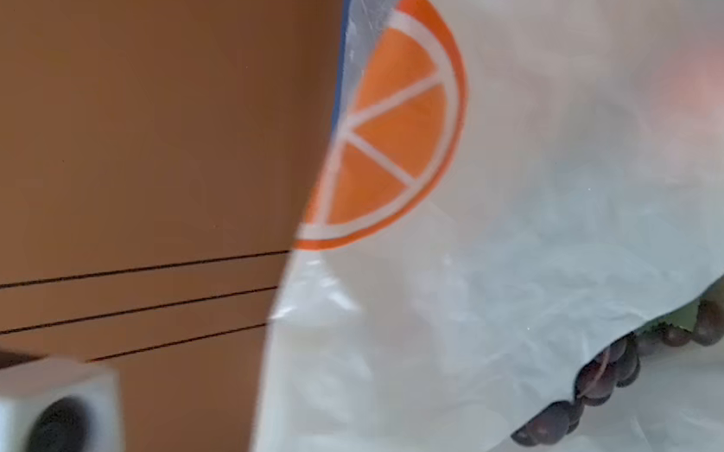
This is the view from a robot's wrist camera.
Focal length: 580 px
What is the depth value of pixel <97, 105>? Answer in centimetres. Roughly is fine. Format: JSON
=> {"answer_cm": 47}
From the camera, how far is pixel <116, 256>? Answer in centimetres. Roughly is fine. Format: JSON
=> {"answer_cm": 52}
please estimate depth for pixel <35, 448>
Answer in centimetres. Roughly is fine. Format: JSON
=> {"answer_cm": 15}
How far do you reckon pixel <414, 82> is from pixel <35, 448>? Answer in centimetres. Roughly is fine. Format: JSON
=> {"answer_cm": 12}
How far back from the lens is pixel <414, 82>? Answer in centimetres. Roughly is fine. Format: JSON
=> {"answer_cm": 12}
